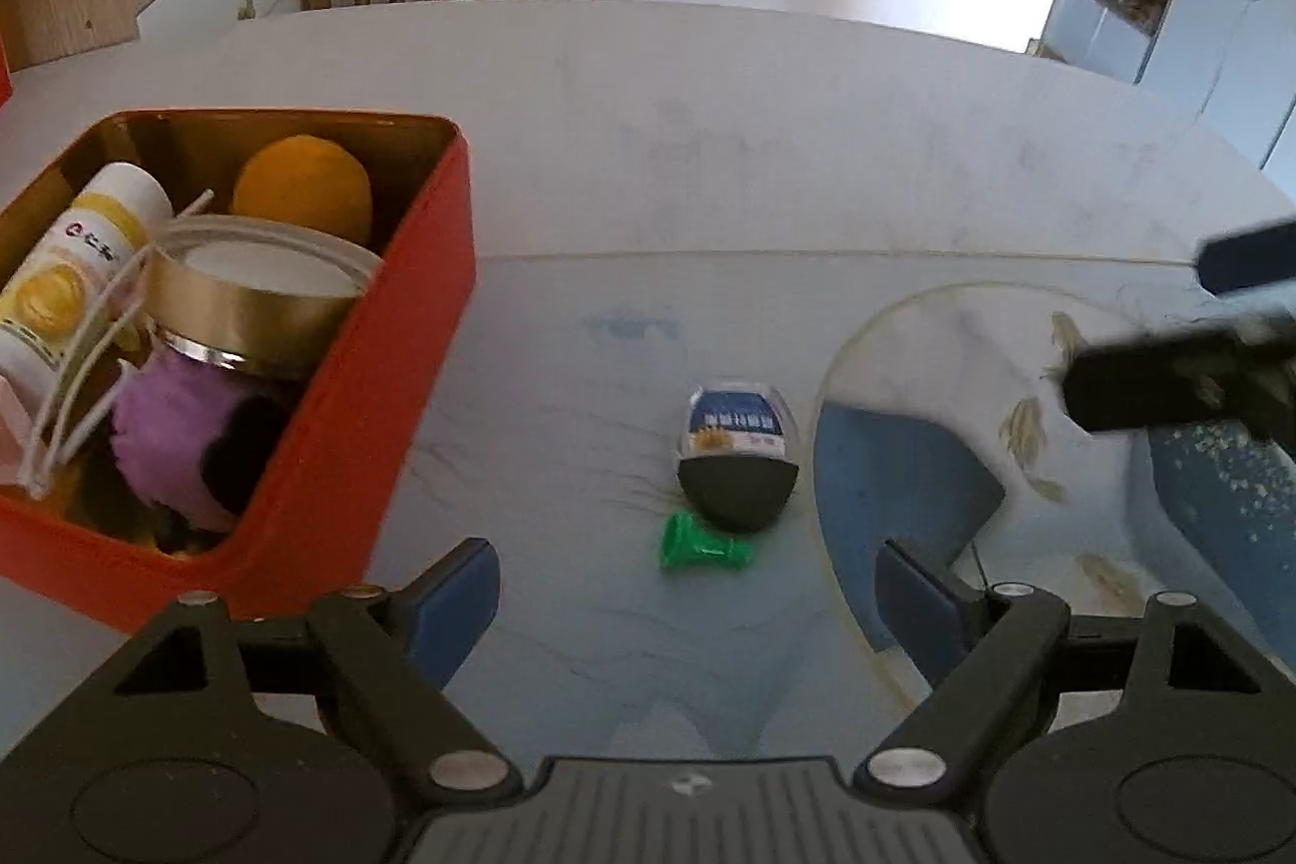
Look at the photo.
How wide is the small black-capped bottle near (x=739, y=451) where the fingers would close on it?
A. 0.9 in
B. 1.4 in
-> B
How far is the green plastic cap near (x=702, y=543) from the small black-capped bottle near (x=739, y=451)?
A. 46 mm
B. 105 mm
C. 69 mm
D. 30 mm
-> D
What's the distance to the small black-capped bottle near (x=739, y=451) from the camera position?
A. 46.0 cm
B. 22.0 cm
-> B
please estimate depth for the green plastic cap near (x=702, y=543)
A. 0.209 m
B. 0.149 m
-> A
